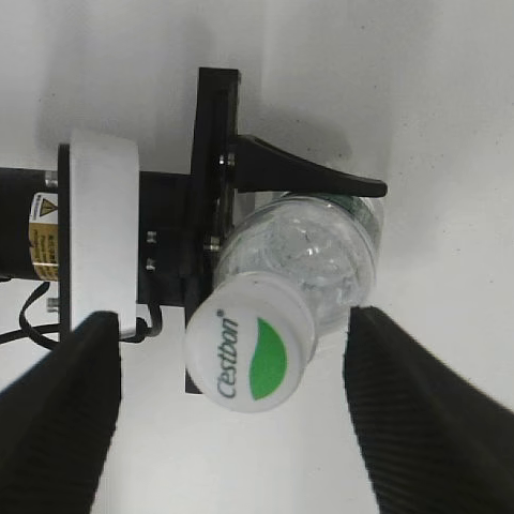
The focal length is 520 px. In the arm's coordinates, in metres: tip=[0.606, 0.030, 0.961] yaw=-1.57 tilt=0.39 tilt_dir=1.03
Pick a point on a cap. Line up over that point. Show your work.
Cap: at (254, 343)
Where the gripper would land: (259, 315)
Offset right in the image ≈ -0.001 m
Offset up in the image ≈ -0.007 m
Image right, in the arm's axes = (cos(yaw), sin(yaw)) = (cos(-1.57), sin(-1.57)) = (0.001, -1.000)
Image up, in the arm's axes = (-sin(yaw), cos(yaw)) = (1.000, 0.001)
Move = offset right × image right + offset up × image up = -0.001 × (0.001, -1.000) + (-0.007) × (1.000, 0.001) = (-0.007, 0.001) m
New position = tip + move = (0.606, 0.030) + (-0.007, 0.001) = (0.599, 0.031) m
Length of the move = √((-0.007)² + 0.001²) = 0.007 m
Lined up already (within 0.02 m)? 0.007 < 0.02, so yes
